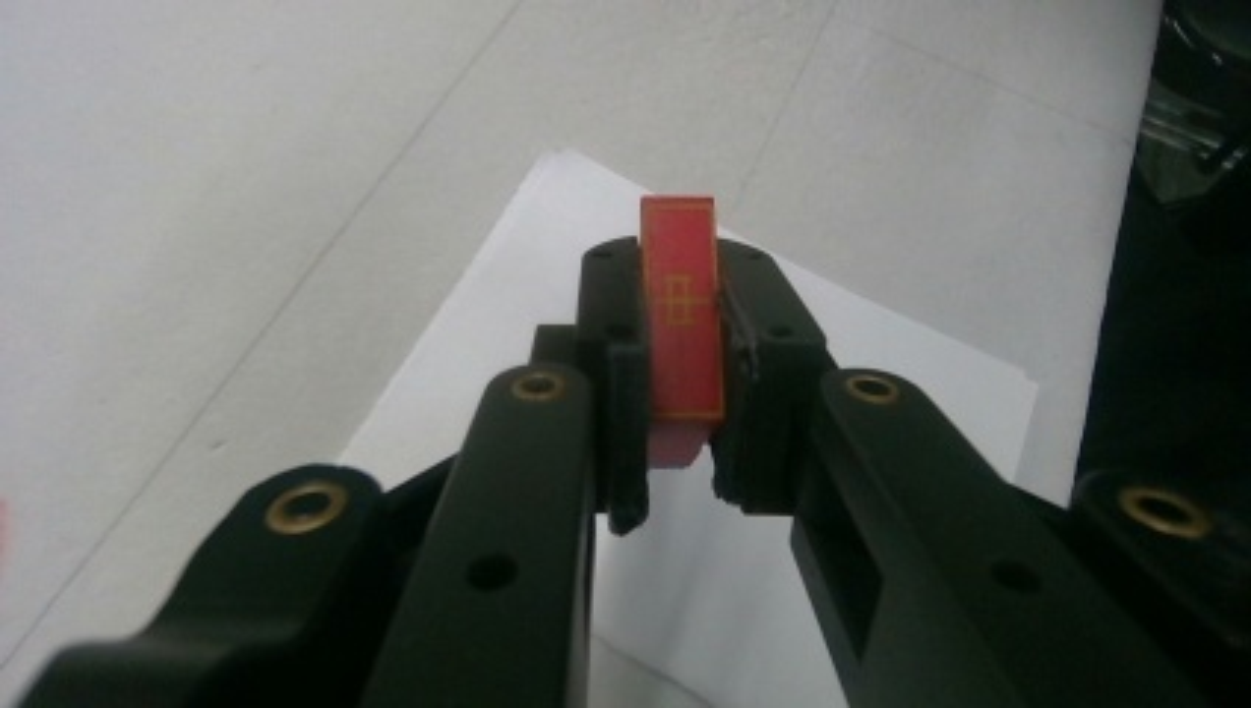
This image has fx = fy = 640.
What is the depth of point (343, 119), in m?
0.185
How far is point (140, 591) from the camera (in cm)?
13.6
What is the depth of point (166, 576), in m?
0.138
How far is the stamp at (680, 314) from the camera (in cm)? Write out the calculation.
True size ≈ 4.5 cm
Edge pixels: (675, 194), (688, 462)
Apparent size = √((688 − 675)² + (462 − 194)²) = 268 px
Depth = focal length × true size ÷ apparent size = 640 × 4.5 ÷ 268 = 10.7 cm
